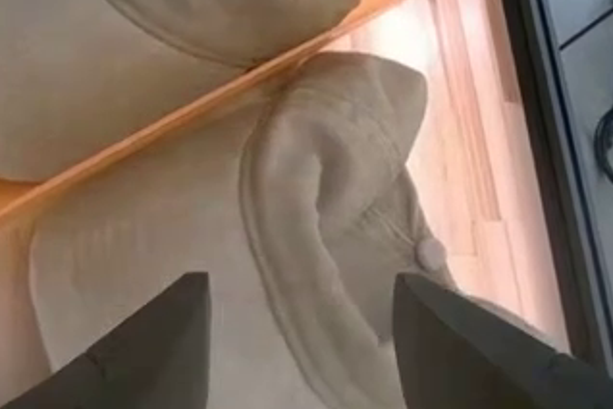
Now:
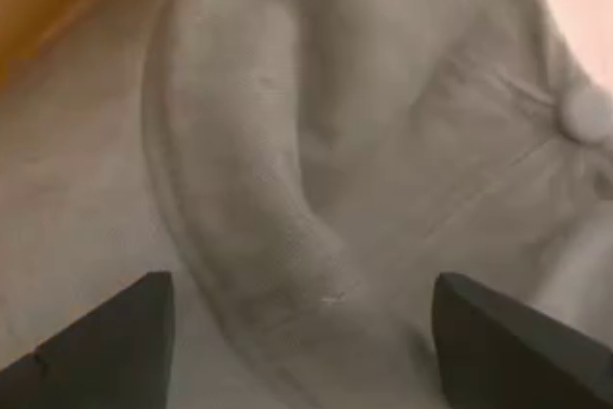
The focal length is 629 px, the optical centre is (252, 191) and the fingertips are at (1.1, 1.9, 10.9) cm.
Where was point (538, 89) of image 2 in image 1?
[407, 236]
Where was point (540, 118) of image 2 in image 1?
[406, 252]
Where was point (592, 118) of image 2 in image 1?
[433, 258]
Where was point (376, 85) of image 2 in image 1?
[347, 206]
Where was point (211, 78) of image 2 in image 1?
[285, 177]
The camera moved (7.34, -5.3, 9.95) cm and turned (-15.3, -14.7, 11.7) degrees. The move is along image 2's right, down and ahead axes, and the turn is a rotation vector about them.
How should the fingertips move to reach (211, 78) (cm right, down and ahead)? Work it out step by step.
Same point in image 1: (285, 177)
Lens distortion: small
With the camera's turn undone = (285, 177) rotated by (15.3, 14.7, -11.7) degrees = (436, -26)
Disparity in x = 436 - 211 = 225 px
Pixels from centre = 436 - 252 = 184 px
Depth = (focal length * move right - pixels from centre * move ahead) / disparity = (629 * 7.34 - 184 * 9.95) / 225 = (4616.86 - 1830.8) / 225 = 2786.06 / 225 = 12.4 cm
Right of the camera = (x - centre x) * depth / focal length = (211 - 252) * 12.4 / 629 = -0.8 cm
Down from the camera = (y - centre y) * depth / focal length = (78 - 191) * 12.4 / 629 = -2.2 cm
From the fingertips = (right, down, depth) - fingertips = (-0.8, -2.2, 12.4) - (1.1, 1.9, 10.9) = (-1.9, -4.1, 1.5) cm
Between the fingers? no
